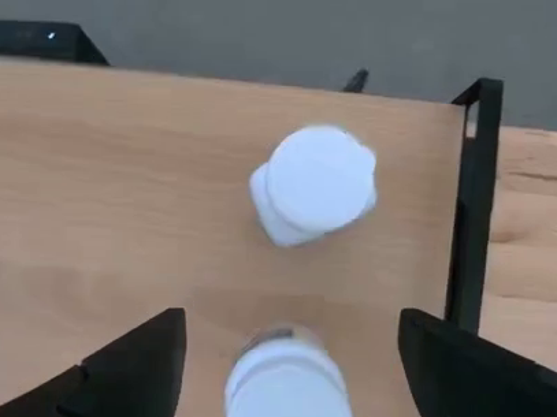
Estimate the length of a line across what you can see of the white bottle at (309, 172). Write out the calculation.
Real size ≈ 3.8 cm
Endpoints: (290, 134), (337, 228)
Size in the image = √((337 − 290)² + (228 − 134)²) = 105 px
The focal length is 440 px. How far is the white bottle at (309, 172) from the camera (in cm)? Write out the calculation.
Distance = focal length × real size / size in the image = 440 × 3.8 / 105 = 15.9 cm
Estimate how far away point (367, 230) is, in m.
0.24
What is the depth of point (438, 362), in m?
0.09
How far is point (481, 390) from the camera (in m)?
0.07
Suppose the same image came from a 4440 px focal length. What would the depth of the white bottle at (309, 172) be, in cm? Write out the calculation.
Distance = focal length × real size / size in the image = 4440 × 3.8 / 105 = 160.7 cm
